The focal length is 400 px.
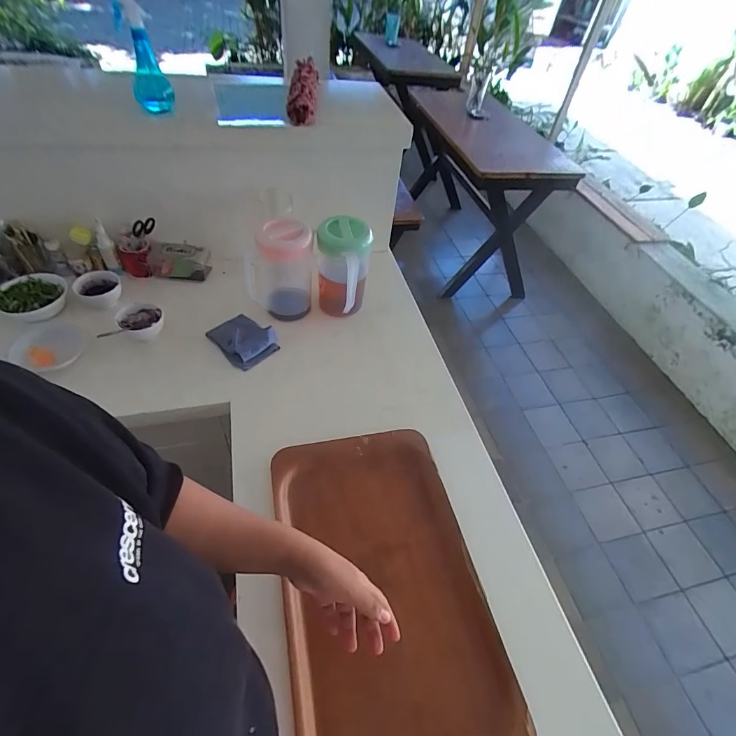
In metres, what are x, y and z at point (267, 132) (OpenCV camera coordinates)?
(-0.228, -0.534, 0.915)

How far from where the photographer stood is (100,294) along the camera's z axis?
95.5 cm

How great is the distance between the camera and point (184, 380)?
972 millimetres

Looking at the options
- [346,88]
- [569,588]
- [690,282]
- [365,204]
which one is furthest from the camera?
[690,282]

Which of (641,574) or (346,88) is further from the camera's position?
(641,574)

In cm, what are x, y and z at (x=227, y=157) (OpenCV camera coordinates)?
(-34.7, -52.2, 99.8)

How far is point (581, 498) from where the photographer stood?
1.710 metres

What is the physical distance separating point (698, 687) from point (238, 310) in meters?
1.877

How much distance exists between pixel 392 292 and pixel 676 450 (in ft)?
5.969

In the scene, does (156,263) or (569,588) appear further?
(569,588)

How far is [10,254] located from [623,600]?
2125 millimetres

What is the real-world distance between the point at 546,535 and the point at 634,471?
591mm

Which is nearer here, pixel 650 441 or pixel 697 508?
pixel 697 508

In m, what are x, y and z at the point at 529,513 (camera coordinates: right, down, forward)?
(0.671, 0.604, 1.678)

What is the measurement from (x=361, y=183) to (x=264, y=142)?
27.8 cm

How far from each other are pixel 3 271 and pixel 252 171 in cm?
66.5

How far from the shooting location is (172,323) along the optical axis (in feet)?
3.308

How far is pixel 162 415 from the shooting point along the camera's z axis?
85.4 centimetres

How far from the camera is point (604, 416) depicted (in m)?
2.090

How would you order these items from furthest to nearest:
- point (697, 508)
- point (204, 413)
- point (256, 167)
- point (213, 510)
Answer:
point (697, 508), point (256, 167), point (204, 413), point (213, 510)

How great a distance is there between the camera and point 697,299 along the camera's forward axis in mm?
2202

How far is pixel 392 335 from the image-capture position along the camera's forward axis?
3.349 ft

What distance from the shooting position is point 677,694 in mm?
1292
